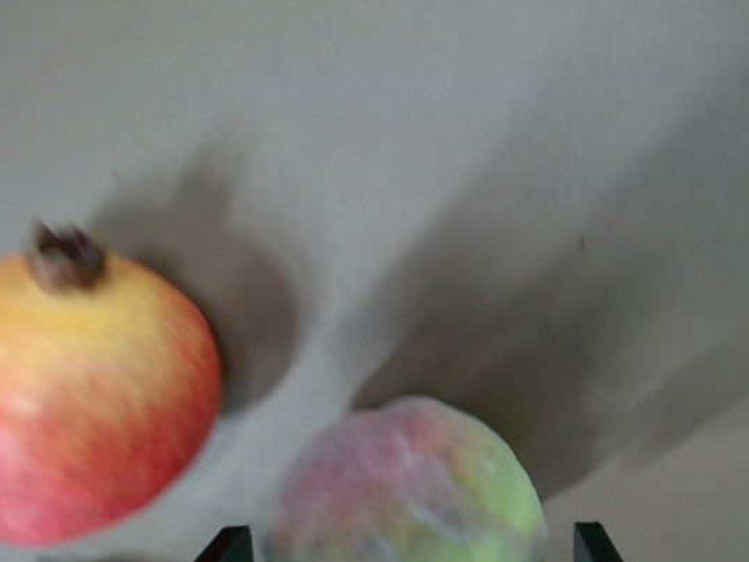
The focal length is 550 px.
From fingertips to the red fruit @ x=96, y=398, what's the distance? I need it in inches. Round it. ~4 inches.
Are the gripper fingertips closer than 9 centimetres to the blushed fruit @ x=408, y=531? Yes.
